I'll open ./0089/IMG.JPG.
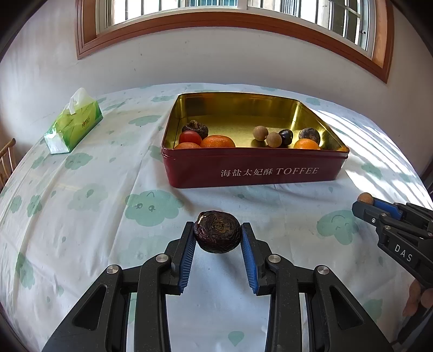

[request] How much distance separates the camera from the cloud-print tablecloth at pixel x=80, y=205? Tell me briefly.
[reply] The depth is 6.1 in.
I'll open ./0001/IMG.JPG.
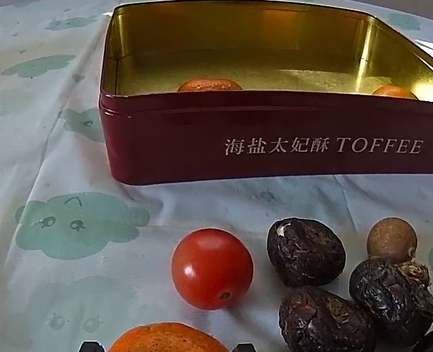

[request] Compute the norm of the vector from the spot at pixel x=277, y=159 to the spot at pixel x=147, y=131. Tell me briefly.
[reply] About 2.7 in apart.
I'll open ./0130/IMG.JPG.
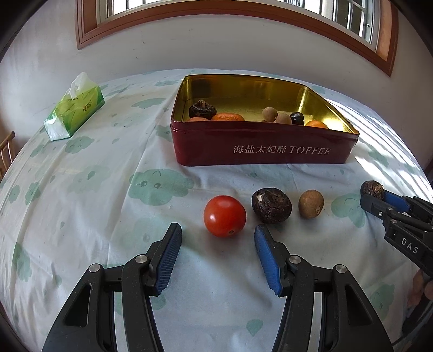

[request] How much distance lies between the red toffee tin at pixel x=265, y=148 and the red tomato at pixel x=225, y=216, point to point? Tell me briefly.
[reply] Close to 3.4 in.
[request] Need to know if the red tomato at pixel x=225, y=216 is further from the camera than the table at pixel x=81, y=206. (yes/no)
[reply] No
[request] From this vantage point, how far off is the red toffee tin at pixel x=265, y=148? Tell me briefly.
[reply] Looks like 6.3 in.
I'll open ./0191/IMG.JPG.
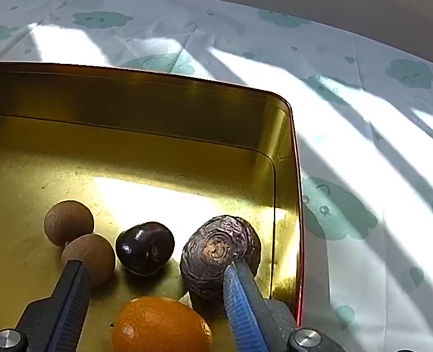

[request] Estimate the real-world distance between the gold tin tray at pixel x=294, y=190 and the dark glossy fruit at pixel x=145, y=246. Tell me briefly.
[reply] I get 2.8 in.
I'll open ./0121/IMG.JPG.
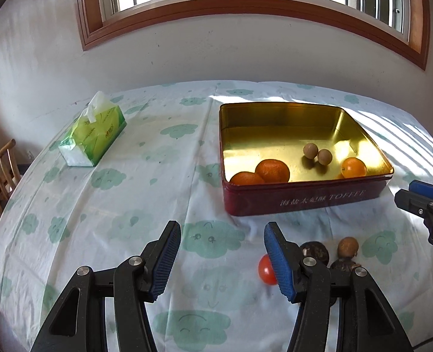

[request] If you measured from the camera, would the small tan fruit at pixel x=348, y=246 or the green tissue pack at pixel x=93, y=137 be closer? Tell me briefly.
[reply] Pretty sure it's the small tan fruit.
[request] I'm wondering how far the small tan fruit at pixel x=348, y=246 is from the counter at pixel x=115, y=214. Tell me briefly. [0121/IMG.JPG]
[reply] Best guess: 10.8 in.
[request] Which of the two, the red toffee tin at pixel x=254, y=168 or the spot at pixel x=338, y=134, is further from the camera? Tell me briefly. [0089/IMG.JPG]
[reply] It would be the spot at pixel x=338, y=134.
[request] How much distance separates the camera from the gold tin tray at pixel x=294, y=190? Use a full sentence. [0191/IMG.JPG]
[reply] The camera is 6.2 in from the gold tin tray at pixel x=294, y=190.
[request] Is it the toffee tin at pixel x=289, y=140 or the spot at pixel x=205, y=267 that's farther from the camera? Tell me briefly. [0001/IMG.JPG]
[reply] The toffee tin at pixel x=289, y=140 is more distant.
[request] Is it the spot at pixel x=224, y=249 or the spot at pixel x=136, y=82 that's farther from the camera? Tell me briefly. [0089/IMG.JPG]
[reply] The farther one is the spot at pixel x=136, y=82.
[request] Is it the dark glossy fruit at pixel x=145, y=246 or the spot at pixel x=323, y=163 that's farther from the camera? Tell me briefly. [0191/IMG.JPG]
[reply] It would be the spot at pixel x=323, y=163.
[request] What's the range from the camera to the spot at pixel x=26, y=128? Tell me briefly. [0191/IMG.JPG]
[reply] Roughly 8.8 in from the viewpoint.
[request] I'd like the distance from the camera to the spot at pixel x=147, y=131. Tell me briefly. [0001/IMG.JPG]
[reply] Roughly 7.1 in from the viewpoint.
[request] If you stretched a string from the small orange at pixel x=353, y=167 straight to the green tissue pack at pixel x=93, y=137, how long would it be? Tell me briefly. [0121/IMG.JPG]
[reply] That's roughly 16.5 in.
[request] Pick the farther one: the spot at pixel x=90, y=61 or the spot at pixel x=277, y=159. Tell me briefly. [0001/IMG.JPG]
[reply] The spot at pixel x=90, y=61 is the farther one.
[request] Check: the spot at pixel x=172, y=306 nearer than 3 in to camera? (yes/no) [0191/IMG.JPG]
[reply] No
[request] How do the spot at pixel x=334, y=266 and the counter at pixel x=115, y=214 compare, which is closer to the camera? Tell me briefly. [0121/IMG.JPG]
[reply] The spot at pixel x=334, y=266 sits closer.
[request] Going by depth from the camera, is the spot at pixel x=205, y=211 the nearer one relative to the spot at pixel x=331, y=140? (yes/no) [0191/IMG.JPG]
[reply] Yes
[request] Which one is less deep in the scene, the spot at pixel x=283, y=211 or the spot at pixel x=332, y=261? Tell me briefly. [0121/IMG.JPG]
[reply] The spot at pixel x=332, y=261, it seems.
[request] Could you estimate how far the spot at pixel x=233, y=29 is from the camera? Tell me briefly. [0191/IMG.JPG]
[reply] The spot at pixel x=233, y=29 sits about 13.7 in away.
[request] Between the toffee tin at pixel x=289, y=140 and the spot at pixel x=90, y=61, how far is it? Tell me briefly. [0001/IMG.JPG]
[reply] Best guess: 8.3 in.
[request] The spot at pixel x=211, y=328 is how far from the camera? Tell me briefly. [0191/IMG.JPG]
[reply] Approximately 6.1 in.
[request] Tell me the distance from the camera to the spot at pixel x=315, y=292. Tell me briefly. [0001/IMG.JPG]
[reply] Estimated at 5.1 in.
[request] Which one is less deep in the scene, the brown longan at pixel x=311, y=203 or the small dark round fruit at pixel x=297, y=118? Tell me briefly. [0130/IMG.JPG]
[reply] I'd say the brown longan.
